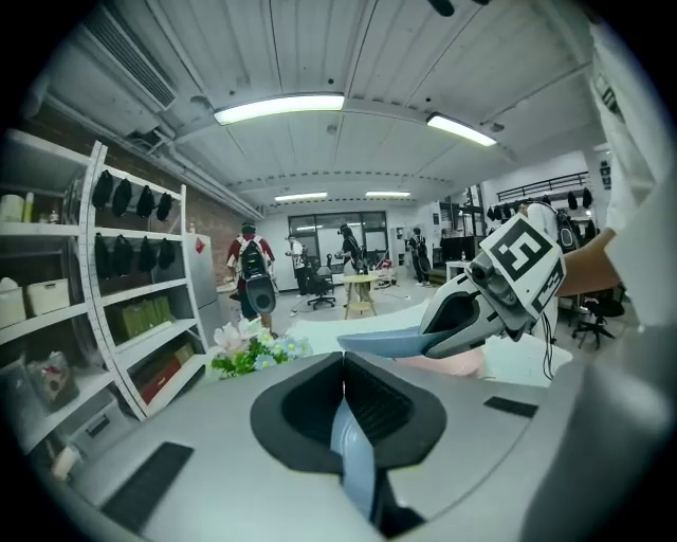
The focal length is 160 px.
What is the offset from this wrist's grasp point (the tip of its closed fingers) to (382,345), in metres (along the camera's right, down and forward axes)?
(0.047, 0.046, 0.095)

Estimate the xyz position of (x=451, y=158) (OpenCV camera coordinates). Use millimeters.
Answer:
(2213, -2330, 2458)

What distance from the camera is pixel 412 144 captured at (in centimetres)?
219.7

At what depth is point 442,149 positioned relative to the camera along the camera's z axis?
7.316ft

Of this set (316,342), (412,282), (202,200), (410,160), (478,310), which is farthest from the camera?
(412,282)

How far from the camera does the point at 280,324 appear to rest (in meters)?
2.598

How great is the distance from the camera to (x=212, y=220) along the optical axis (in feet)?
8.551

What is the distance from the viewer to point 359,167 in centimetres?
305.0

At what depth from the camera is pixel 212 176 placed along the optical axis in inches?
93.95

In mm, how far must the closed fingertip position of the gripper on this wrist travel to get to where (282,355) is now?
166

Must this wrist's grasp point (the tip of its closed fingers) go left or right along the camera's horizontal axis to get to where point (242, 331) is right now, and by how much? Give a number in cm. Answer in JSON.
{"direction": "left", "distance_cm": 18.6}

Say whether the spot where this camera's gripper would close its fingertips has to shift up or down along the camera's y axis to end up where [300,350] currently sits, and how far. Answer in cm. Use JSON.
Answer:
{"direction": "down", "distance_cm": 7.0}

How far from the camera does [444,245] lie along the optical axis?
302.8cm

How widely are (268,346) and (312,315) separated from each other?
2798mm

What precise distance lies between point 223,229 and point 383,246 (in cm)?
462.2

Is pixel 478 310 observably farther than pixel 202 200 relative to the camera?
No

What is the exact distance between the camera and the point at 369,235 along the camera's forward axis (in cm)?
519.7

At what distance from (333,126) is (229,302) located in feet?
10.083

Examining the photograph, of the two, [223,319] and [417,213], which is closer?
[223,319]

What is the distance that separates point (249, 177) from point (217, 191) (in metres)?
0.785

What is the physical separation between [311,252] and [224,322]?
347.2 centimetres

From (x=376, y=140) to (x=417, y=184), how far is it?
84.79 inches

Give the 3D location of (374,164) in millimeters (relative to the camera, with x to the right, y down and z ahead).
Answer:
(689, -2263, 2933)

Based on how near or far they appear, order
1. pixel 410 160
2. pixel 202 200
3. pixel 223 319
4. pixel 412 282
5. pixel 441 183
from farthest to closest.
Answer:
pixel 412 282
pixel 441 183
pixel 410 160
pixel 202 200
pixel 223 319

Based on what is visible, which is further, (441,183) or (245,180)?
(441,183)

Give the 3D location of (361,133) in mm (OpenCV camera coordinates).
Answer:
(295, -2127, 1984)

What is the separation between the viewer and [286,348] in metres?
0.228
